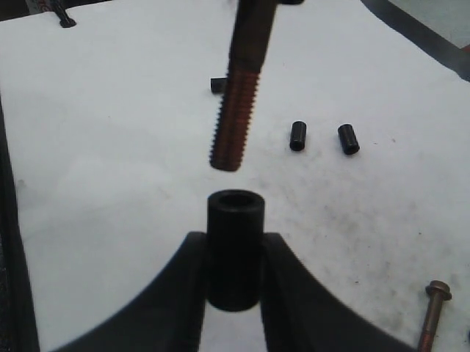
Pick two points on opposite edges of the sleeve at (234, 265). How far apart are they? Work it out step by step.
Physical size ≈ 3.7 cm
Opposite edges: (233, 311), (236, 189)
Apparent size = √((236 − 233)² + (311 − 189)²) = 122 px
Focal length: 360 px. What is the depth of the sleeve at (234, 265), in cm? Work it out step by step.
Depth = focal length × physical size ÷ apparent size = 360 × 3.7 ÷ 122 = 10.9 cm
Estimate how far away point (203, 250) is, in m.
0.10
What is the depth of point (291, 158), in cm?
41.0
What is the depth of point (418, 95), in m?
0.49
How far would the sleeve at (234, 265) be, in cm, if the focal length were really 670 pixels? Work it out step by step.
Depth = focal length × physical size ÷ apparent size = 670 × 3.7 ÷ 122 = 20.3 cm
